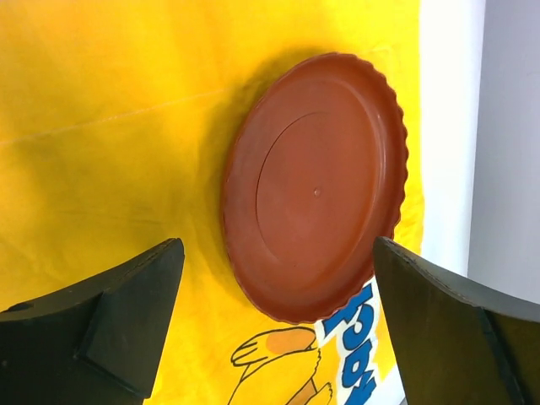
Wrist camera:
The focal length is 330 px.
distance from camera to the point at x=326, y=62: 0.194 metres.
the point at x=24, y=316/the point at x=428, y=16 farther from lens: The point at x=428, y=16.
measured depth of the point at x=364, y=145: 0.245 metres.
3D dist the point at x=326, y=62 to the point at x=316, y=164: 0.063 metres.
